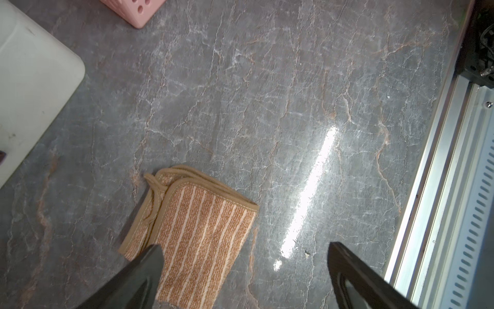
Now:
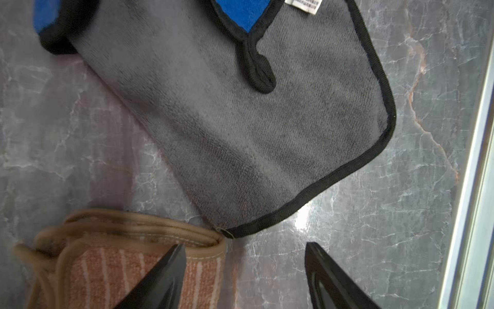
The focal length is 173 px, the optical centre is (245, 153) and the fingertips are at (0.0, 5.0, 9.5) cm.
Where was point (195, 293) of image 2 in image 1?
[235, 230]
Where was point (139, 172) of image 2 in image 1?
[216, 154]
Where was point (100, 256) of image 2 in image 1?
[192, 191]
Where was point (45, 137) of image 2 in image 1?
[171, 119]
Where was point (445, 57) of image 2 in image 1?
[400, 139]
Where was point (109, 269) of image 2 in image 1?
[194, 200]
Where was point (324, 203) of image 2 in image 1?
[317, 203]
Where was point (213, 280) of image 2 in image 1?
[248, 225]
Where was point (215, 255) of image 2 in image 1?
[254, 209]
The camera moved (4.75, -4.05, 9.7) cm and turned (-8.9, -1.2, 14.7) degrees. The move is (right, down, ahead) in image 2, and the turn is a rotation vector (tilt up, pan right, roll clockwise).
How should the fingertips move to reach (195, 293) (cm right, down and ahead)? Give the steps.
Match in image 1: (235, 230)
Lens distortion: small
With the camera's turn undone = (235, 230) rotated by (8.9, 1.2, -14.7) degrees = (255, 199)
Disparity in y = 199 - 293 = -94 px
Pixels from centre = 199 - 153 = 46 px
Depth = (focal length * move down - pixels from centre * move ahead) / disparity = (173 * (-4.05) - 46 * 9.7) / (-94) = (-700.65 - 446.2) / (-94) = -1146.85 / (-94) = 12.2 cm
Right of the camera ≈ -3.5 cm
Down from the camera ≈ 9.3 cm
From the fingertips = (right, down, depth) - fingertips = (-3.5, 9.3, 12.2) - (0.0, 5.0, 9.5) = (-3.5, 4.3, 2.7) cm
Would the fingertips close on that exact spot? no
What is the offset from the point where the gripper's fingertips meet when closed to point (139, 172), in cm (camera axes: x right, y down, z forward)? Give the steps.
Match in image 1: (216, 154)
Lens distortion: small
With the camera's turn undone = (216, 154) rotated by (8.9, 1.2, -14.7) degrees = (217, 134)
Disparity in x = 217 - 139 = 78 px
Pixels from centre = 217 - 245 = -28 px
Depth = (focal length * move right - pixels from centre * move ahead) / disparity = (173 * 4.75 - (-28) * 9.7) / 78 = (821.75 - (-271.6)) / 78 = 1093.35 / 78 = 14.0 cm
Right of the camera = (x - centre x) * depth / focal length = (139 - 245) * 14.0 / 173 = -8.6 cm
Down from the camera = (y - centre y) * depth / focal length = (172 - 153) * 14.0 / 173 = 1.5 cm
From the fingertips = (right, down, depth) - fingertips = (-8.6, 1.5, 14.0) - (0.0, 5.0, 9.5) = (-8.6, -3.5, 4.5) cm
Would the fingertips close on that exact spot? no
